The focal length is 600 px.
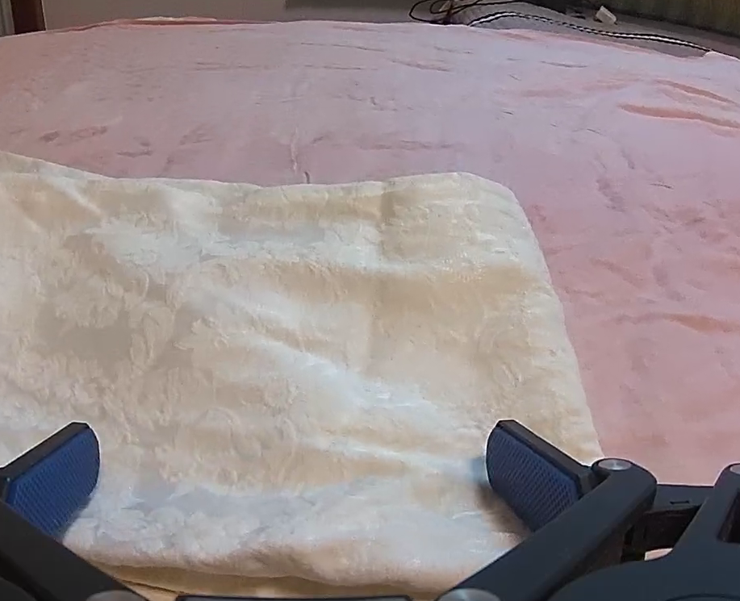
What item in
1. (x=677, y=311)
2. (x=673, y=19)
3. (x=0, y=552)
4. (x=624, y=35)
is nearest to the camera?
(x=0, y=552)

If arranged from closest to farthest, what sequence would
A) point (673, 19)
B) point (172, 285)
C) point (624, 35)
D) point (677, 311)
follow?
point (172, 285) → point (677, 311) → point (624, 35) → point (673, 19)

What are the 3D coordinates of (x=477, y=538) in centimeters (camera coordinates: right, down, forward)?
(2.4, 5.1, 12.3)

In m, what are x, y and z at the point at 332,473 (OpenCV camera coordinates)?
(-0.009, 0.043, 0.145)

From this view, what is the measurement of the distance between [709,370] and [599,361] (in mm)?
46

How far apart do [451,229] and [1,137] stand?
336 mm

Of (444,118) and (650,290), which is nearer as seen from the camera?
(650,290)

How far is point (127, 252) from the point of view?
0.208 metres

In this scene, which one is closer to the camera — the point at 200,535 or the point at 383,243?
the point at 200,535

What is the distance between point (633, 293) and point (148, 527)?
20.1cm

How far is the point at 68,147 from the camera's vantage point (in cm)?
34.5

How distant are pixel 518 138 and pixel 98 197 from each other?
0.262 meters

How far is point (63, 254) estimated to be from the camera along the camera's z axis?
0.208 metres

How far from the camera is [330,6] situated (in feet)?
4.420

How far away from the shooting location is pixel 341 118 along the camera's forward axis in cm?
39.0

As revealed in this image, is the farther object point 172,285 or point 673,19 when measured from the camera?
point 673,19

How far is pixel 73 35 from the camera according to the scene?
63.4 centimetres

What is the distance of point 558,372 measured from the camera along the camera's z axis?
177 millimetres

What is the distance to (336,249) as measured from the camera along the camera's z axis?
0.210m

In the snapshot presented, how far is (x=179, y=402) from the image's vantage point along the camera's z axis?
162mm

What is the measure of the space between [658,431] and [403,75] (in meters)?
0.398

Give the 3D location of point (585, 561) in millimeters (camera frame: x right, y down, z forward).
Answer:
(29, 34, 70)

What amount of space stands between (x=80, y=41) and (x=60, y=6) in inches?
40.97
